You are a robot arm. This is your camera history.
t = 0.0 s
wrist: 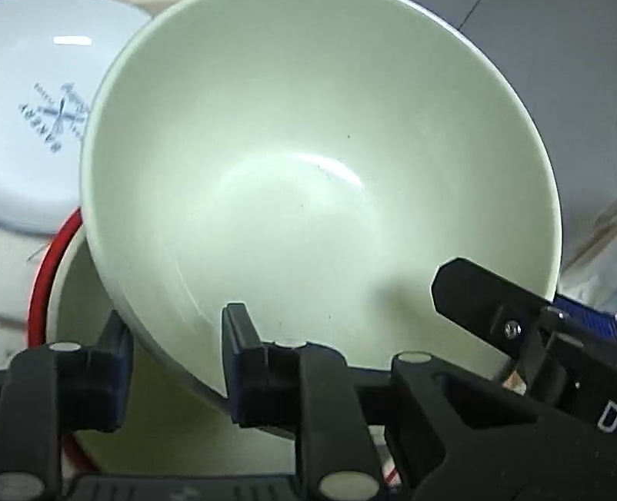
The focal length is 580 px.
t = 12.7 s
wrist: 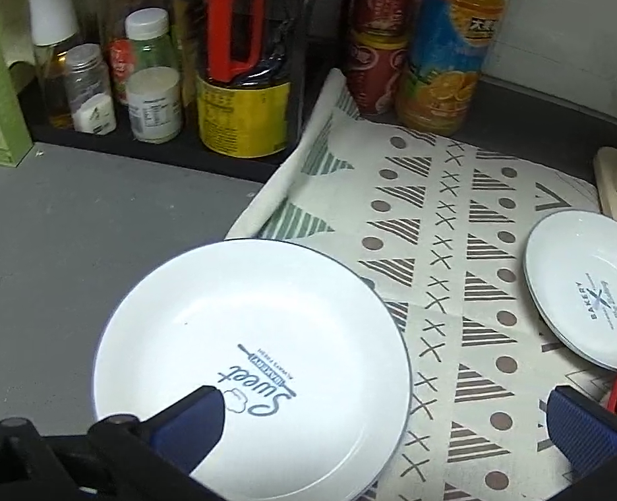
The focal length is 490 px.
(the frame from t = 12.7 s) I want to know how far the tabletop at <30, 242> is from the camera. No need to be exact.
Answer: 411 millimeters from the camera.
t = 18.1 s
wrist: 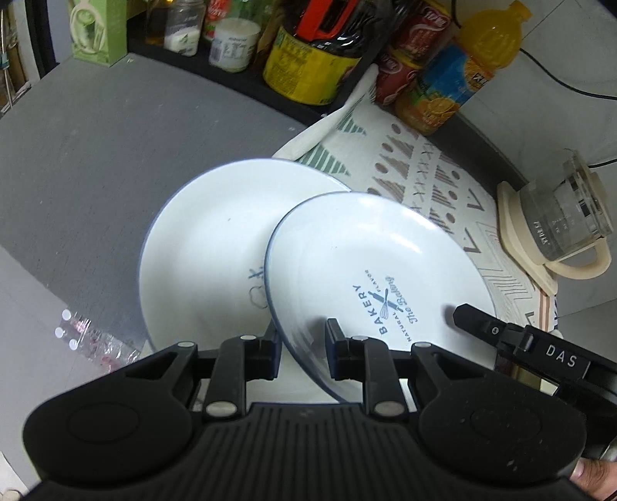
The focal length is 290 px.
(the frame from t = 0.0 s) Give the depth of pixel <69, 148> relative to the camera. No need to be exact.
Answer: I'd estimate 305 millimeters.
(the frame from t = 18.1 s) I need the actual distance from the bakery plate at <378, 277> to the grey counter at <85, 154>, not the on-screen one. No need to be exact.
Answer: approx 303 millimeters
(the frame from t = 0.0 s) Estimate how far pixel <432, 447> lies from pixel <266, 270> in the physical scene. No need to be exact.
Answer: It's about 135 millimeters.
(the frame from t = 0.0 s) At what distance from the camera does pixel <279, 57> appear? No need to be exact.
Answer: Pixel <279, 57> sits about 193 millimeters away.
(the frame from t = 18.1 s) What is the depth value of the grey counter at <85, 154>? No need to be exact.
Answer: Estimated at 217 millimeters.
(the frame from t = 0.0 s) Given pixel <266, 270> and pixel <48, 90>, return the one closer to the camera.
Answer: Pixel <266, 270> is nearer.
